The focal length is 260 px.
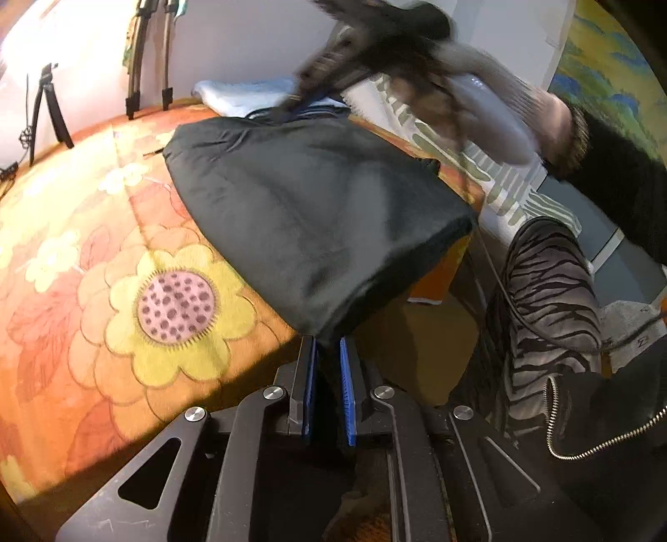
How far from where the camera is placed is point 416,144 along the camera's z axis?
0.604 m

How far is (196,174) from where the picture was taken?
199 mm

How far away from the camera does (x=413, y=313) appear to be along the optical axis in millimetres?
675

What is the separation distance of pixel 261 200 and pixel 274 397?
0.145 meters

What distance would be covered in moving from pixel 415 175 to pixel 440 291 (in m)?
0.502

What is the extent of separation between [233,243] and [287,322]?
0.066 m

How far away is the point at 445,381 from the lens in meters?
0.563

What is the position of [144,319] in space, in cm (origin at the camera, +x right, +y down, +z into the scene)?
(-11.4, 2.6, 12.8)

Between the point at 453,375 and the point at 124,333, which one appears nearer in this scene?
the point at 124,333

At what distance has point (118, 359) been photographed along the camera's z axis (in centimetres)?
10.7

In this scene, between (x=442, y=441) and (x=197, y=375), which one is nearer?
(x=442, y=441)

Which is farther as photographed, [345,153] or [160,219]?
[345,153]

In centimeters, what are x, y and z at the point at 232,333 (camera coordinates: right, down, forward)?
(-5.6, 3.3, 14.1)

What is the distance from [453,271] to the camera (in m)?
0.616

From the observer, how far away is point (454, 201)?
0.211 m

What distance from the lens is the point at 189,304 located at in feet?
0.474

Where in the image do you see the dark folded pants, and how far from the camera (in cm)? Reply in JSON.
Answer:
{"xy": [317, 217], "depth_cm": 17.6}

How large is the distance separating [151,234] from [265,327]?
12.6 cm
